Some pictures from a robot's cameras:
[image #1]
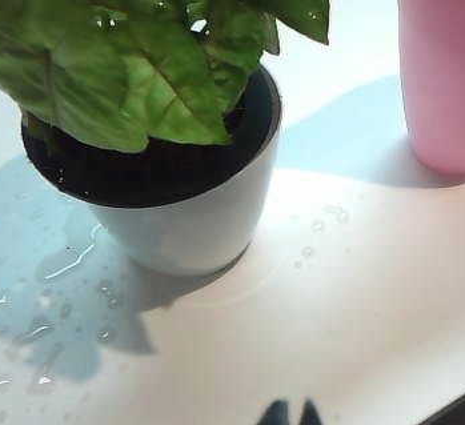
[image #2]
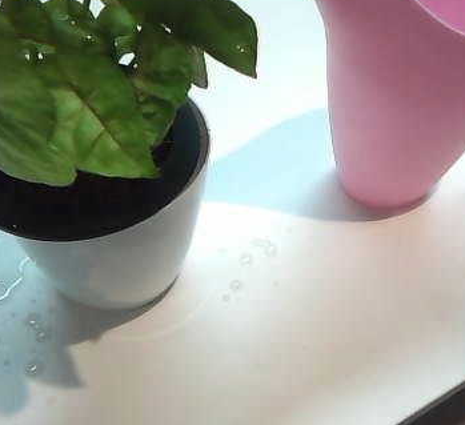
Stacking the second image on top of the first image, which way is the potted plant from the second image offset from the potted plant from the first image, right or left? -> left
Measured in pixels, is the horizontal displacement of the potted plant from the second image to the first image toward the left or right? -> right
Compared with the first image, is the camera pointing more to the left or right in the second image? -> right
